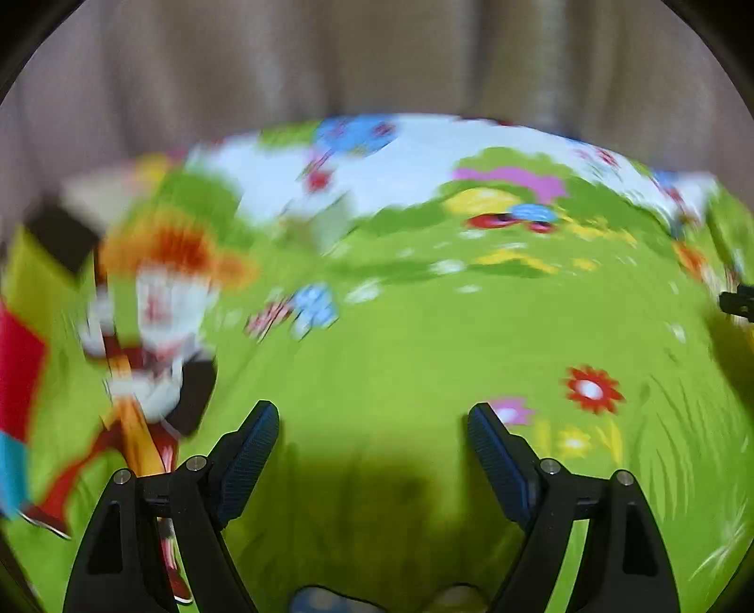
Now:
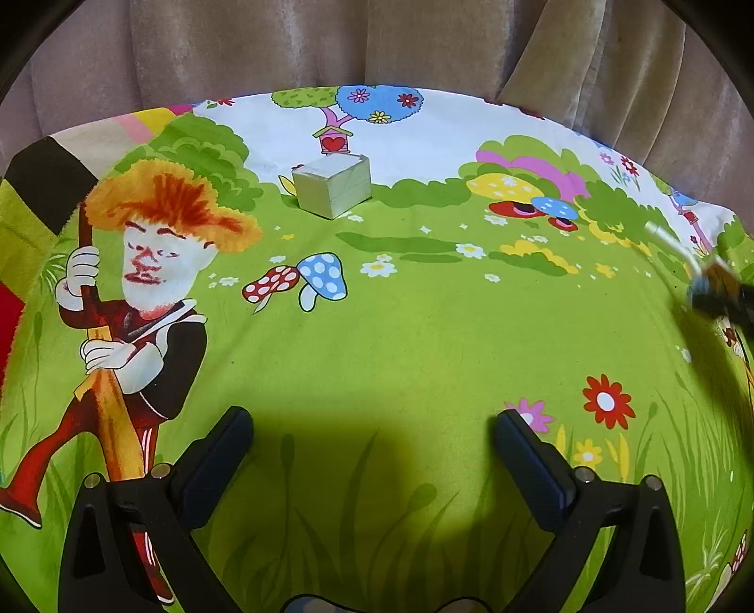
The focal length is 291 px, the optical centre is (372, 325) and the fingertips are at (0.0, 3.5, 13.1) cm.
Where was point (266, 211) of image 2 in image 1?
[263, 248]
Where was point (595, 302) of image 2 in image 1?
[577, 298]
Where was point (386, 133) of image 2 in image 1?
[366, 164]
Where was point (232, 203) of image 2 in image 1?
[230, 244]
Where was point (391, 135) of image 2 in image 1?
[371, 166]
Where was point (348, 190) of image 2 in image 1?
[336, 223]
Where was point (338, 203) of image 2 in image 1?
[327, 235]
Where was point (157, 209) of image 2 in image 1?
[163, 256]
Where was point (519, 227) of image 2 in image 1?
[496, 237]
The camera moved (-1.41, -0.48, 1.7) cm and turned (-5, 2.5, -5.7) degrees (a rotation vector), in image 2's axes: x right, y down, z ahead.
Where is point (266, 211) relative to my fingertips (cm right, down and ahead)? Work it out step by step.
Match in image 1: (263, 248)
Lens distortion: too large to triangulate
Depth ≈ 20.2 cm
Right of the camera ≈ -8.2 cm
Down from the camera ≈ -8.7 cm
From the fingertips = (right, down, depth) - fingertips = (-8.2, -8.7, 20.2) - (0.0, 3.5, 13.1) = (-8.2, -12.2, 7.1) cm
Between the fingers? no
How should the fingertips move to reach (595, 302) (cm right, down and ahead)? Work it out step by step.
Match in image 1: (577, 298)
Lens distortion: too large to triangulate
Depth ≈ 15.4 cm
Right of the camera ≈ 15.1 cm
Down from the camera ≈ -1.5 cm
From the fingertips = (right, down, depth) - fingertips = (15.1, -1.5, 15.4) - (0.0, 3.5, 13.1) = (15.1, -5.0, 2.3) cm
Between the fingers? no
